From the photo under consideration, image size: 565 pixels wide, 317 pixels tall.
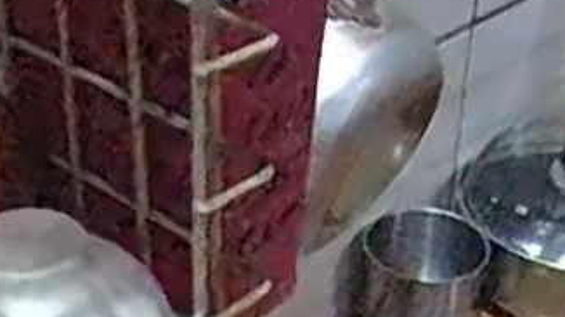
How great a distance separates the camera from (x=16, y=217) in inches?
15.85

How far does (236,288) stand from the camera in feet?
1.473

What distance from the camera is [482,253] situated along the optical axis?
2.976 ft

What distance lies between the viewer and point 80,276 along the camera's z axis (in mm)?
387

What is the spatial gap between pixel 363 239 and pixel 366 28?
314 mm

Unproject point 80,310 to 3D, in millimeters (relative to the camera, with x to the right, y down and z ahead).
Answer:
(-70, 53, 378)

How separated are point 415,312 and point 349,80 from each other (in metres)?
0.395

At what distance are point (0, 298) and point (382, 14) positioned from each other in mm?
323

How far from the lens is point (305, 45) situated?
420 millimetres

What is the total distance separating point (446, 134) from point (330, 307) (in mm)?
194

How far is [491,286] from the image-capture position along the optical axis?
3.025 ft

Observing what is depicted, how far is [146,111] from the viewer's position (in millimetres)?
413

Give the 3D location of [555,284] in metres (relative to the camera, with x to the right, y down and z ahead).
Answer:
(0.232, 0.108, 0.891)

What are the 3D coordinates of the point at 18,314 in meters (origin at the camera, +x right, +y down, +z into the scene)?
(-0.089, 0.053, 0.369)

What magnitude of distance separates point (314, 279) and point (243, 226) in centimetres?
43.6

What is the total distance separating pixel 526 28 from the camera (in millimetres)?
1061

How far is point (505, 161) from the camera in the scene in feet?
3.428

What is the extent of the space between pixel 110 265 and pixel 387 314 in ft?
1.776
